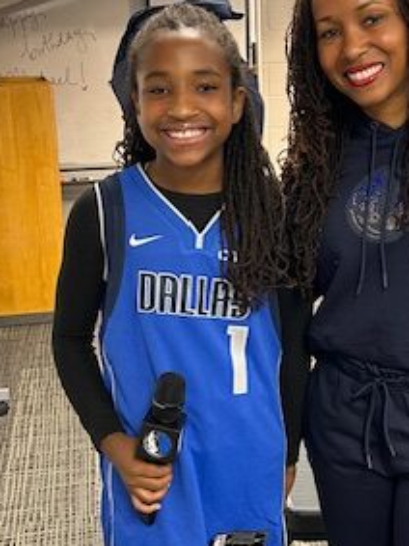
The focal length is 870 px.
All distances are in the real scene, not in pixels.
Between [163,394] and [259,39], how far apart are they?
434cm

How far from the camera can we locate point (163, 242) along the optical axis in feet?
4.13

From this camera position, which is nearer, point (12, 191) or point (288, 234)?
point (288, 234)

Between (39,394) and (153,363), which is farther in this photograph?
(39,394)

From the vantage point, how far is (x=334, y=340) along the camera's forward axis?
1327mm

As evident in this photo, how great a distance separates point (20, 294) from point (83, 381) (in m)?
3.49

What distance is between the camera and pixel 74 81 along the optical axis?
16.3ft

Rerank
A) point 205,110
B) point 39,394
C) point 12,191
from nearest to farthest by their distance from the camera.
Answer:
point 205,110 < point 39,394 < point 12,191

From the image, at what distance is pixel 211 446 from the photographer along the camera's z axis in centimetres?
128

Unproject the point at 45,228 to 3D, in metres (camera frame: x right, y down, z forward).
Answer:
(-0.83, -0.23, 4.66)

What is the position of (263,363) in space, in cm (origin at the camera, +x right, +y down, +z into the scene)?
(9, 14, 129)

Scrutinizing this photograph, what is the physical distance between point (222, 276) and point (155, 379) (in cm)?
18

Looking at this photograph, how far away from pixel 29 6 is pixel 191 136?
3897mm

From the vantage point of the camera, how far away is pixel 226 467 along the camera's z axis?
1.29 meters

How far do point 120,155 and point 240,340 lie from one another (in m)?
0.37

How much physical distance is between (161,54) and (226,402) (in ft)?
1.64

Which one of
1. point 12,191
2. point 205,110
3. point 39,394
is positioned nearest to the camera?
point 205,110

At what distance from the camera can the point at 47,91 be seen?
4.52 meters

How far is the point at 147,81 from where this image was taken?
1.24m

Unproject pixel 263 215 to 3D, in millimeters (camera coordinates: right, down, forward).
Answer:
(88, -85, 1286)

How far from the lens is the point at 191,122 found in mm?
1220

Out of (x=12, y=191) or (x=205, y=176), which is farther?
(x=12, y=191)

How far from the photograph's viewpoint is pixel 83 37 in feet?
16.1
